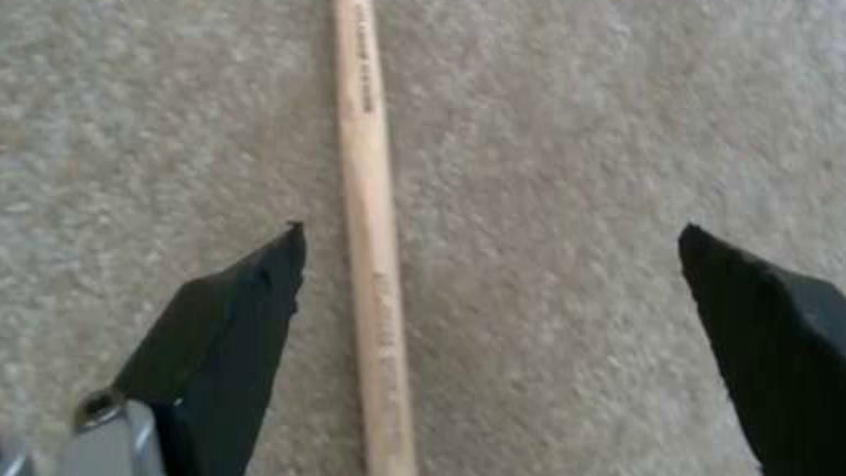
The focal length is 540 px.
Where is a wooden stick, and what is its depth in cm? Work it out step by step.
Pixel: (361, 105)
Opposite edges: (348, 234), (394, 230)
Apparent size = √((394 − 348)² + (234 − 230)²) = 46 px
True size ≈ 1.6 cm
Distance from the camera = focal length × true size ÷ apparent size = 540 × 1.6 ÷ 46 = 18.8 cm
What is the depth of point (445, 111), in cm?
21.2
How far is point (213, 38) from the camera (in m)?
0.192
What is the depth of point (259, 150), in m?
0.187
